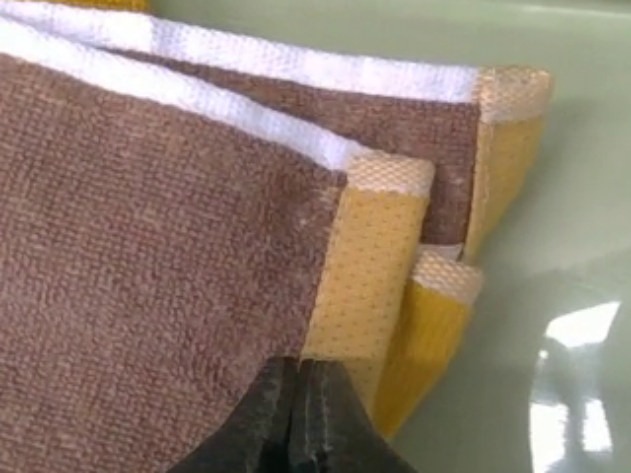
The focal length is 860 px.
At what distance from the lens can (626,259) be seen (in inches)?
6.91

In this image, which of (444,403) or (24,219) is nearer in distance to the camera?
(24,219)

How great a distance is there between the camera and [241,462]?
9.5 centimetres

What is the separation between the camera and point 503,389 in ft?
0.58

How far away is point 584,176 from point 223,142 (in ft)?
0.25

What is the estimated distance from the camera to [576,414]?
174mm

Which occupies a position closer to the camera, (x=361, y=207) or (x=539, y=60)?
(x=361, y=207)

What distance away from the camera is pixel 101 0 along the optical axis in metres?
0.17

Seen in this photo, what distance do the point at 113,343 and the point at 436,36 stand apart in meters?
0.10

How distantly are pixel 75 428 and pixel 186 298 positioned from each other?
3.0 cm

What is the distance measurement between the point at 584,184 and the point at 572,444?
0.05m

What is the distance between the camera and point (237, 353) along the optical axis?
0.500 feet

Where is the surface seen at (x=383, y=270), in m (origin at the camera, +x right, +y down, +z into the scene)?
(0.012, 0.006, 0.146)

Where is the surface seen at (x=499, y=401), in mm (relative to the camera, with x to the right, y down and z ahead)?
(39, 35, 177)

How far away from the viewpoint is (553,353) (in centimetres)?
17.6

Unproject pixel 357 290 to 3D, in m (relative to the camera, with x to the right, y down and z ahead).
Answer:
(0.007, 0.009, 0.146)

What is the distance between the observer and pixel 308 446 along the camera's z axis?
0.10 metres

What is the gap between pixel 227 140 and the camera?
0.502 feet

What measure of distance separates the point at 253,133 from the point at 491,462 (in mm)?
84

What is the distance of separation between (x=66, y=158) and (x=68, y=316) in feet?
0.09
